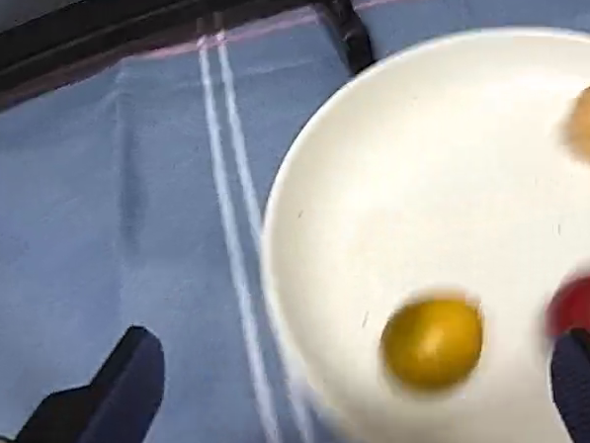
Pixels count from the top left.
* **the yellow fruit at (434, 336) width across (centimetres):** 4
* **distant one of the yellow fruit at (434, 336), the white plate at (434, 175):** white plate
